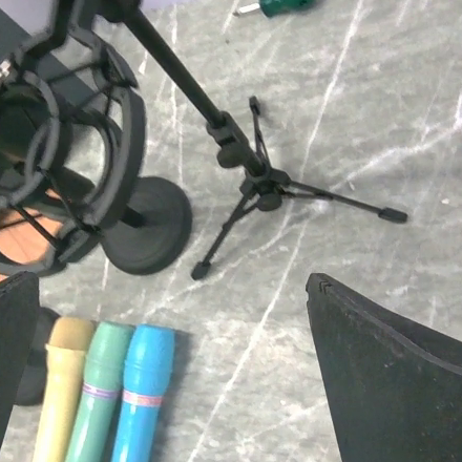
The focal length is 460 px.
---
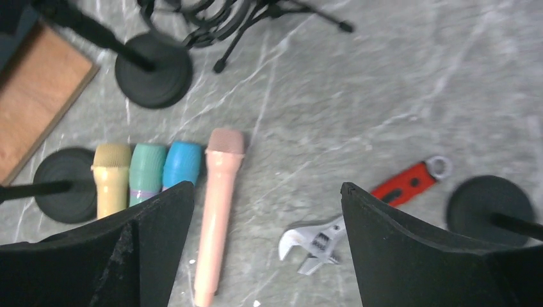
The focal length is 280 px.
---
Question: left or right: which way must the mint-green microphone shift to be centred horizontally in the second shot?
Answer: Right

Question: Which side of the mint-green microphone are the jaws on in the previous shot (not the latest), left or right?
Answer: Right

